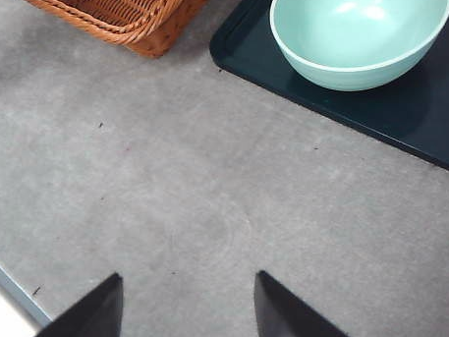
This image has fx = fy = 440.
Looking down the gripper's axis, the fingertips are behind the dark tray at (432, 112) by 212 mm.
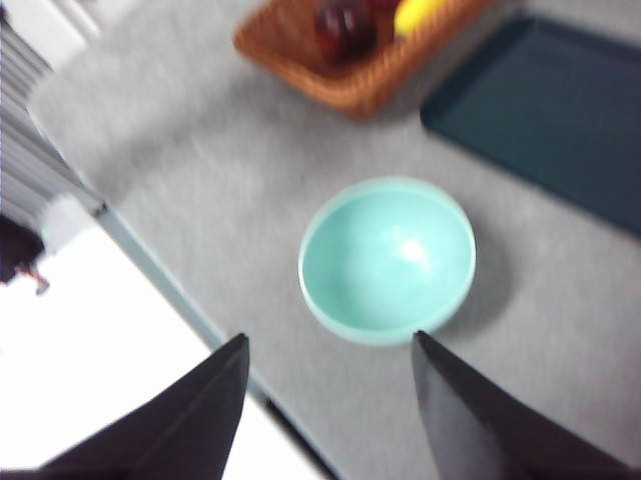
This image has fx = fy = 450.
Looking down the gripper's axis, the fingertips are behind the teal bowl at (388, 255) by 222 mm.
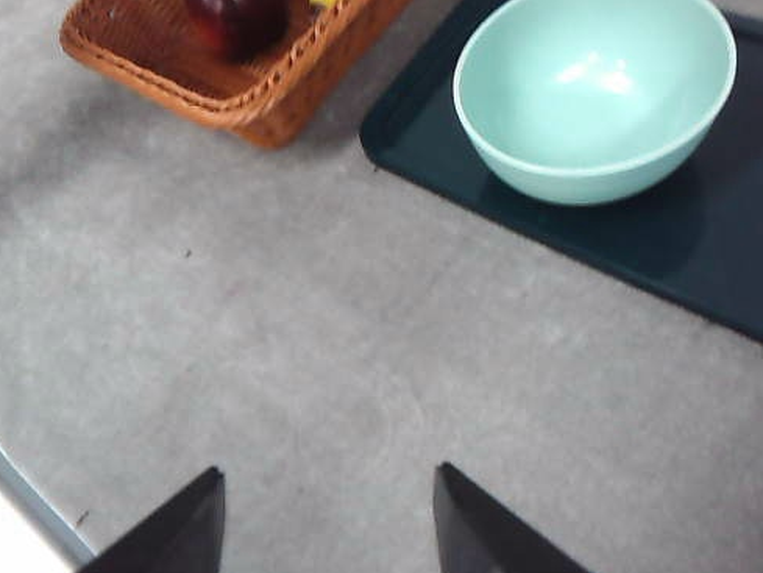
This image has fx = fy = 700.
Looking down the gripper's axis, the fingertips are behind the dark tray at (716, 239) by 211 mm.
